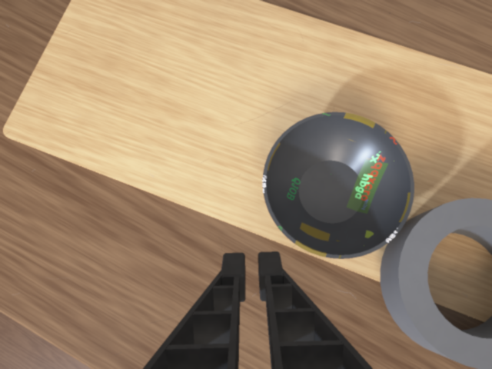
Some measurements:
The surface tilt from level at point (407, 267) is 0 degrees.
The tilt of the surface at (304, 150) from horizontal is 43 degrees.
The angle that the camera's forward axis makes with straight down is 13 degrees.
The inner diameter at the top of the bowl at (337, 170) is 4.3 inches.
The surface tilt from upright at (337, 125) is 34 degrees.
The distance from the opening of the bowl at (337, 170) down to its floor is 1.3 inches.
